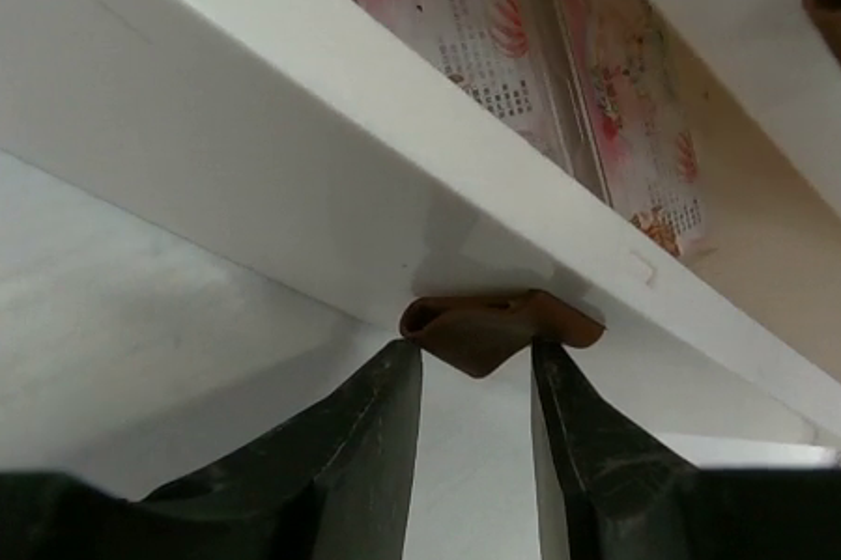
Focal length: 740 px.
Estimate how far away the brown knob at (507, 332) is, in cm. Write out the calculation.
True size ≈ 3.8 cm
Endpoints: (410, 340), (604, 326)
Size in the image = √((604 − 410)² + (340 − 326)²) = 195 px
Distance from the camera = focal length × true size ÷ size in the image = 740 × 3.8 ÷ 195 = 14.4 cm
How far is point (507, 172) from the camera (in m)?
0.11
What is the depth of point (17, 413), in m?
0.12
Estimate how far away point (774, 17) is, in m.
0.12
